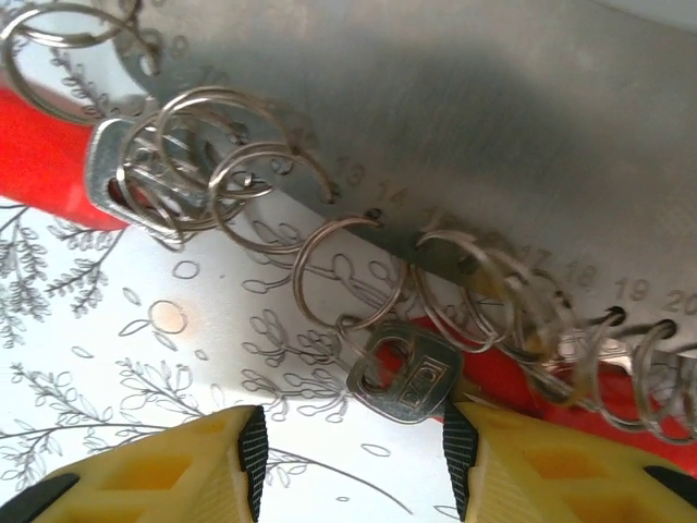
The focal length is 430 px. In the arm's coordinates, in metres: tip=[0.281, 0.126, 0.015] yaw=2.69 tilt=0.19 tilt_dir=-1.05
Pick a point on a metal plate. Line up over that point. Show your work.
Metal plate: pixel (490, 131)
Where the gripper would land: (360, 406)
Error right in the image ≈ 0.024 m
Error up in the image ≈ 0.061 m
Image right, in the arm's axes = (cos(yaw), sin(yaw)) = (cos(2.69), sin(2.69)) = (-0.900, 0.436)
Image up, in the arm's axes = (-sin(yaw), cos(yaw)) = (-0.436, -0.900)
Move = error right × image right + error up × image up = 0.024 × (-0.900, 0.436) + 0.061 × (-0.436, -0.900) = (-0.048, -0.044) m
Target = tip + move = (0.281, 0.126) + (-0.048, -0.044) = (0.233, 0.082) m
Distance to move = √((-0.048)² + (-0.044)²) = 0.065 m
Lined up to begin with (within 0.02 m)? 0.065 ≥ 0.02, so no
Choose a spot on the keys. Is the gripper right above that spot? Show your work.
Keys: pixel (398, 376)
Where the gripper would land: (360, 406)
Error right in the image ≈ 0.009 m
Error up in the image ≈ 0.010 m
Image right, in the arm's axes = (cos(yaw), sin(yaw)) = (cos(2.69), sin(2.69)) = (-0.900, 0.436)
Image up, in the arm's axes = (-sin(yaw), cos(yaw)) = (-0.436, -0.900)
Move = error right × image right + error up × image up = 0.009 × (-0.900, 0.436) + 0.010 × (-0.436, -0.900) = (-0.012, -0.005) m
Target = tip + move = (0.281, 0.126) + (-0.012, -0.005) = (0.269, 0.121) m
Distance to move = √((-0.012)² + (-0.005)²) = 0.013 m
Lined up (within 0.02 m)? 0.013 < 0.02, so yes
